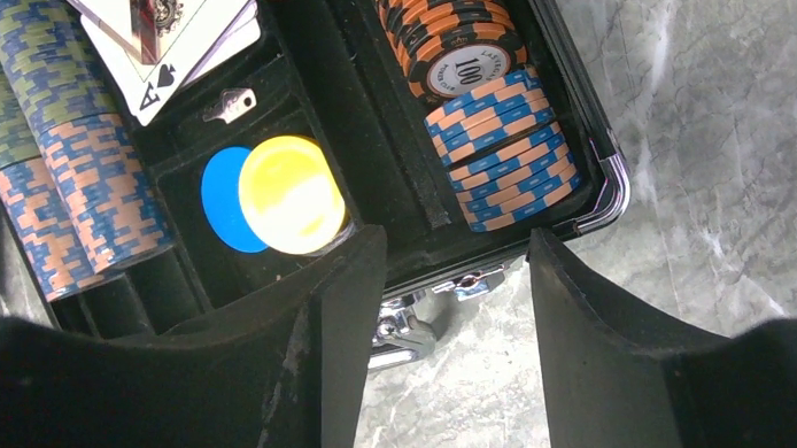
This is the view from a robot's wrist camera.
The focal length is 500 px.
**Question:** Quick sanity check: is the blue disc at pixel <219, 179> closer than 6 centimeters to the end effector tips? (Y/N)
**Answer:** N

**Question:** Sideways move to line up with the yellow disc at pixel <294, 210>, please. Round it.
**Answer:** 7 centimeters to the left to line up with the yellow disc at pixel <294, 210>.

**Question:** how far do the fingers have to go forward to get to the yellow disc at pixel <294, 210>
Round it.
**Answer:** Something like 4 centimeters.

